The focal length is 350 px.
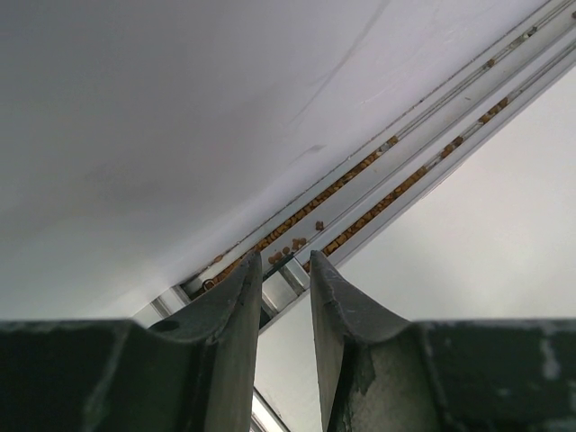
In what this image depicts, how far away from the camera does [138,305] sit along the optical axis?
273mm

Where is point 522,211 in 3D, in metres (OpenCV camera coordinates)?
(0.216, -0.004, 0.324)

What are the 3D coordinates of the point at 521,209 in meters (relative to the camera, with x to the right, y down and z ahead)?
(0.216, -0.007, 0.324)

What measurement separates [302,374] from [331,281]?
0.668 ft

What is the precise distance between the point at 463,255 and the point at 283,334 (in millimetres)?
174

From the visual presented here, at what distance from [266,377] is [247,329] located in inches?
8.19

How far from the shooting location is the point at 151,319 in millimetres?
273

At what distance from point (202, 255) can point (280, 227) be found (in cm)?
8.3

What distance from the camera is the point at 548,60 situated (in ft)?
1.213

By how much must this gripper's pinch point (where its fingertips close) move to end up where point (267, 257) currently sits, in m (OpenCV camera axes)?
(-0.019, 0.020, 0.181)

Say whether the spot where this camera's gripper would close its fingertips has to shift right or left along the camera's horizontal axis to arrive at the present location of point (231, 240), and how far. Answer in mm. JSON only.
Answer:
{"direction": "left", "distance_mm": 50}

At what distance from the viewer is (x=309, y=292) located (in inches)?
11.43

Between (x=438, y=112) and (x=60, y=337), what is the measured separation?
40.8cm

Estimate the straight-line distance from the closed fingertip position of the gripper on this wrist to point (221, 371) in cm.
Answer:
9.1

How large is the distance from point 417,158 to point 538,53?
0.669 ft

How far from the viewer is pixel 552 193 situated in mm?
330

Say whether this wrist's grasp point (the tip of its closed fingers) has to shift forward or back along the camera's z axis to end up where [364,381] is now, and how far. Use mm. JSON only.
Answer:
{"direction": "back", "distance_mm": 95}

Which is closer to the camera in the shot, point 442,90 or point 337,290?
point 337,290

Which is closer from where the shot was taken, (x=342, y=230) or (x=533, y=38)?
(x=342, y=230)

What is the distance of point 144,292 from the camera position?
256 millimetres

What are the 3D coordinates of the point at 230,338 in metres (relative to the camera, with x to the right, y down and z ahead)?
(-0.012, 0.024, 0.068)

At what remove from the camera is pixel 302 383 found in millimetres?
279

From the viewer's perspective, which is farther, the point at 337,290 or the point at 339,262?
the point at 339,262

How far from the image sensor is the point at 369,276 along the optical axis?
0.297 metres

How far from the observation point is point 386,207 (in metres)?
0.322

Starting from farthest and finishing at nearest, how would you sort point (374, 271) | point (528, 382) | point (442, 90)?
point (442, 90) → point (374, 271) → point (528, 382)

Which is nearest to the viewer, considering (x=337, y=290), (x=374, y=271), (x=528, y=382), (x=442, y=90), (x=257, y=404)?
(x=528, y=382)
